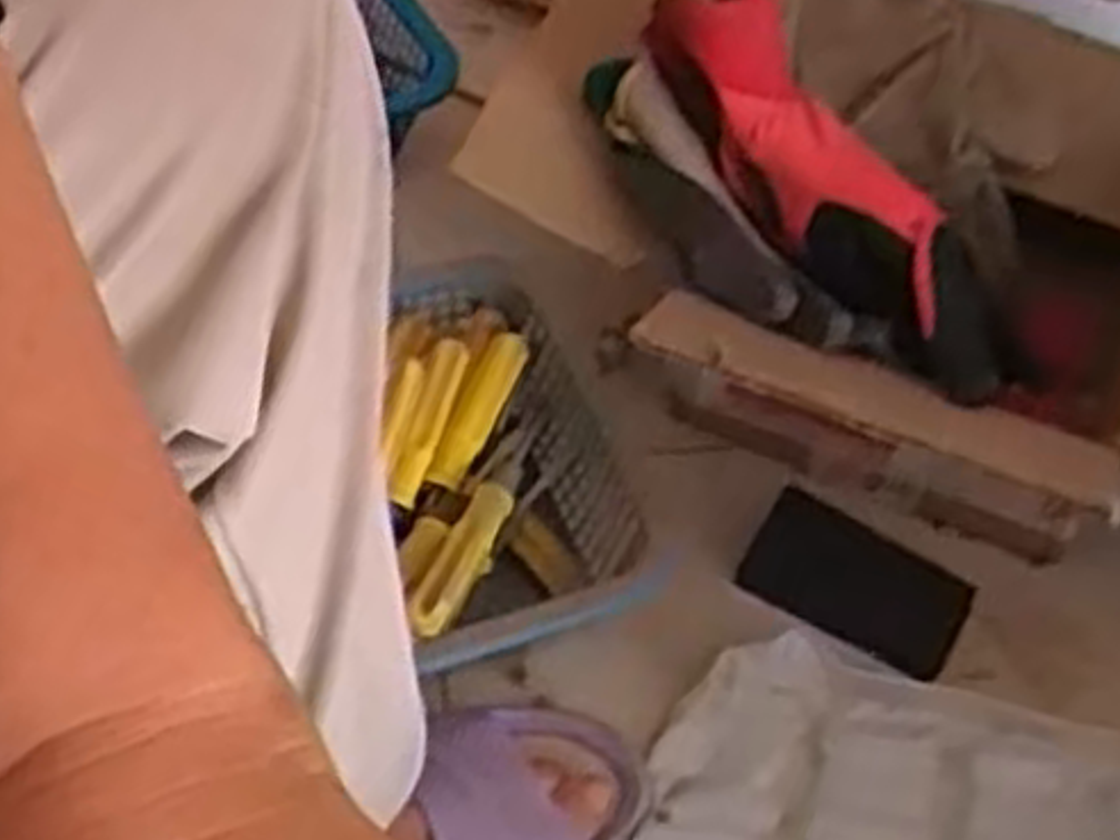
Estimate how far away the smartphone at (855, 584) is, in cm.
81.5
